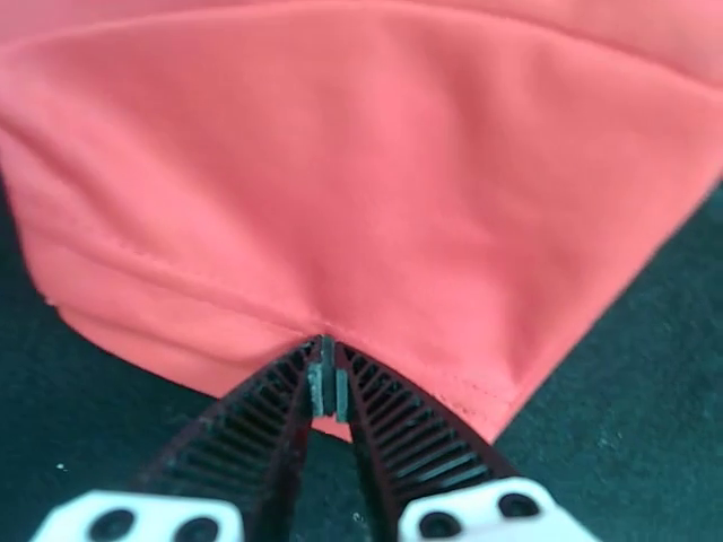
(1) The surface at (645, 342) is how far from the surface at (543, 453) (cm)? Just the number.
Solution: 4.3
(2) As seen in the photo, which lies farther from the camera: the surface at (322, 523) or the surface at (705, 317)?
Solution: surface at (322, 523)
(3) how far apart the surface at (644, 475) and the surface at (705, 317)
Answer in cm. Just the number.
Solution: 5.3
